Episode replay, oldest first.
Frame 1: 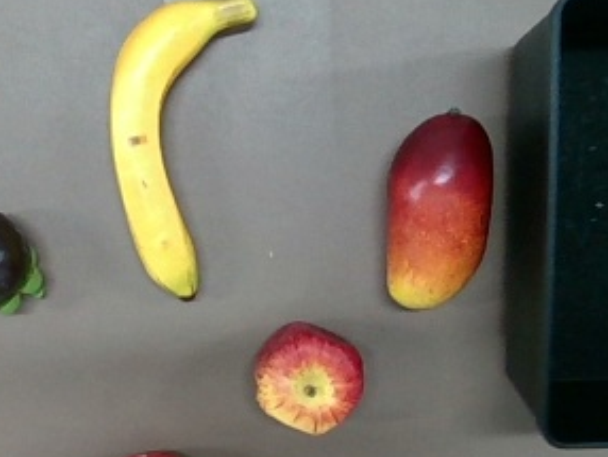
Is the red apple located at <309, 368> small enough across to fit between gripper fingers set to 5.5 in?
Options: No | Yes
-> Yes
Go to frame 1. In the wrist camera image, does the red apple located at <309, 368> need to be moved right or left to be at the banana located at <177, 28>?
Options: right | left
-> left
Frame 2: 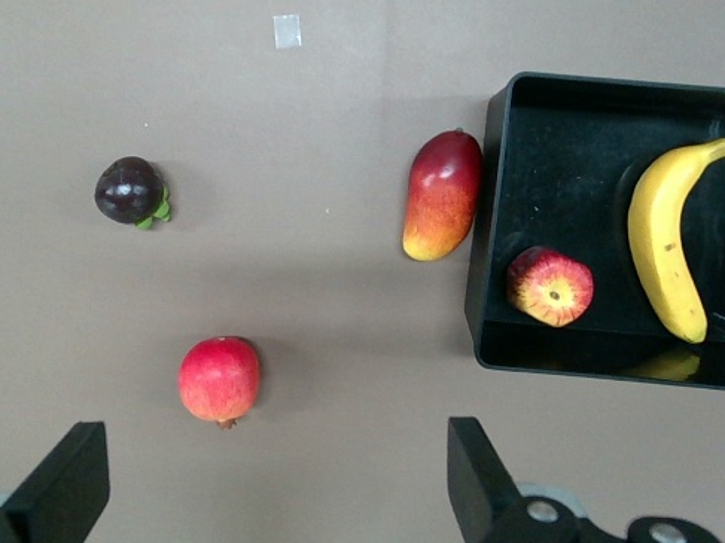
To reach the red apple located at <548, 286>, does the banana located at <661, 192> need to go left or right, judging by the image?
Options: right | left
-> left
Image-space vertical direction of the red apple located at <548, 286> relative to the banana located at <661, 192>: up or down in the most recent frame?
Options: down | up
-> down
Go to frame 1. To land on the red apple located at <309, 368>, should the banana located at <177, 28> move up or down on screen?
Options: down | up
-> down
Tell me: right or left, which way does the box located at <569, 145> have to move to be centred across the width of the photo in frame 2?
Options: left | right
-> left
